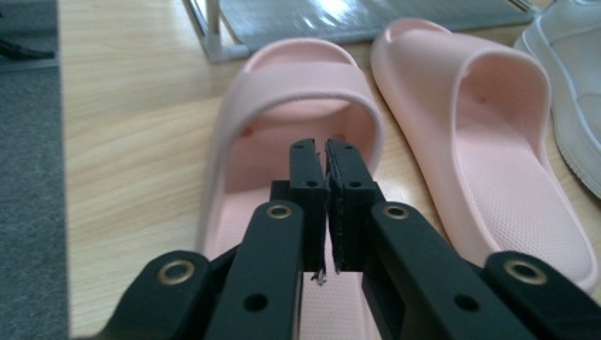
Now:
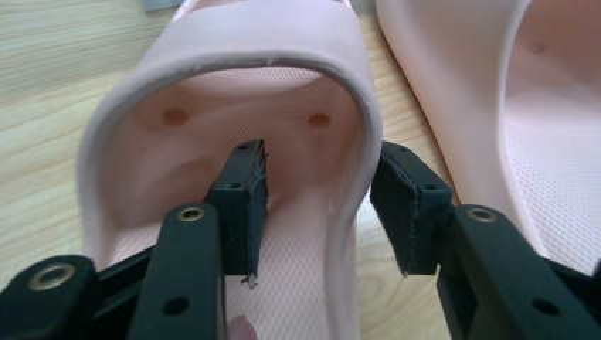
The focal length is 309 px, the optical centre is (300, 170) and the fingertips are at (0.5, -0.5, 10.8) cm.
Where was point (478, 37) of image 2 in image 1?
[438, 90]
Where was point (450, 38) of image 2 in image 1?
[421, 90]
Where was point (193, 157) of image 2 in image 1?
[257, 160]
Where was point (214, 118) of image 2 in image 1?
[271, 133]
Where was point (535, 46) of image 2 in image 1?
[479, 98]
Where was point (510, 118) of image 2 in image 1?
[463, 142]
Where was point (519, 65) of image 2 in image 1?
[469, 110]
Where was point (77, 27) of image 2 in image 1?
[164, 70]
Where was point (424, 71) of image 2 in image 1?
[406, 110]
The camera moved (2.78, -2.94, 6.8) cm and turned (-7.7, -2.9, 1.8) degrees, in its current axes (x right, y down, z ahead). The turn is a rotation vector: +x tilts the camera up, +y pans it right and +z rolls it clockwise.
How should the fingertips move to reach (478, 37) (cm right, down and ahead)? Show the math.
In image 1: (438, 90)
Lens distortion: small
Without the rotation = (438, 90) rotated by (7.7, 2.9, -1.8) degrees = (461, 36)
Disparity in x = 461 - 478 = -17 px
Pixels from centre = 461 - 300 = 161 px
Depth = (focal length × move right - pixels from centre × move ahead) / disparity = (309 × 2.78 - 161 × 6.8) / (-17) = (859.02 - 1094.8) / (-17) = -235.78 / (-17) = 13.9 cm
Right of the camera = (x - centre x) × depth / focal length = (478 - 300) × 13.9 / 309 = 8.0 cm
Down from the camera = (y - centre y) × depth / focal length = (37 - 170) × 13.9 / 309 = -6.0 cm
From the fingertips = (right, down, depth) - fingertips = (8.0, -6.0, 13.9) - (0.5, -0.5, 10.8) = (7.5, -5.5, 3.1) cm
Between the fingers? no
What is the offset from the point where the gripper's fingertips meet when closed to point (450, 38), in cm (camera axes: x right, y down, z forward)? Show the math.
In image 1: (421, 90)
Lens distortion: small
Without the rotation = (421, 90) rotated by (7.7, 2.9, -1.8) degrees = (442, 37)
Disparity in x = 442 - 450 = -8 px, too small to triangulate
Depth by eye ≈ 14.8 cm
Right of the camera = (x - centre x) × depth / focal length = (450 - 300) × 14.8 / 309 = 7.2 cm
Down from the camera = (y - centre y) × depth / focal length = (38 - 170) × 14.8 / 309 = -6.3 cm
From the fingertips = (right, down, depth) - fingertips = (7.2, -6.3, 14.8) - (0.5, -0.5, 10.8) = (6.7, -5.8, 4.0) cm
Between the fingers? no
